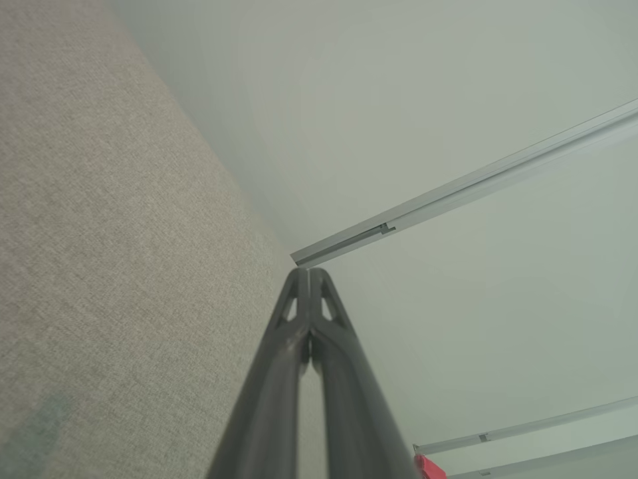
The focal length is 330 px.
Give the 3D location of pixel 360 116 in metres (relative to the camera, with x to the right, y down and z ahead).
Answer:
(0.085, -0.253, 0.678)

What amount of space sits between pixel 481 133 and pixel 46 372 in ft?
2.571

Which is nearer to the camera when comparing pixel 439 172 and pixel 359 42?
pixel 359 42

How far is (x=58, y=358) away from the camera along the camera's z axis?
0.146 metres

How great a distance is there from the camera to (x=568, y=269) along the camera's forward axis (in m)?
0.860

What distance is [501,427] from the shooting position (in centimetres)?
119.4

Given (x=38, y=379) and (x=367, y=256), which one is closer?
(x=38, y=379)

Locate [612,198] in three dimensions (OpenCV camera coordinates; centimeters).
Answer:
(70.4, -9.9, 76.4)

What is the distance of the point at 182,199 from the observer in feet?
0.950

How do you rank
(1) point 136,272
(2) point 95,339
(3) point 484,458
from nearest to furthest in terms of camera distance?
(2) point 95,339
(1) point 136,272
(3) point 484,458

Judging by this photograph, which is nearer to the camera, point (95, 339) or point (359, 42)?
point (95, 339)

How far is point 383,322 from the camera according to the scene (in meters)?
0.951

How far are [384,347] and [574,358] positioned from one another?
63.5 centimetres

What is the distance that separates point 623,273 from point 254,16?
1105 millimetres

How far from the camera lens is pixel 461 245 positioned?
0.832m

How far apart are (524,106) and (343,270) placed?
0.541 metres

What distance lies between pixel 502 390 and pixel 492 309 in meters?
0.389

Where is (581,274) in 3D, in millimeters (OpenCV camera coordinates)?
(713, 95, 865)

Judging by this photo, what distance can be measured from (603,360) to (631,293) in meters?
0.282

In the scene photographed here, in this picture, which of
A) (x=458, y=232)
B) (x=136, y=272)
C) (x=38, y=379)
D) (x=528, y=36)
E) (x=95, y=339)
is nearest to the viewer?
(x=38, y=379)

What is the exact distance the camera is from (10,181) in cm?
16.0

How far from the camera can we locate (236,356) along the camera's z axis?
257 mm

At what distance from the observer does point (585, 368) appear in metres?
1.044
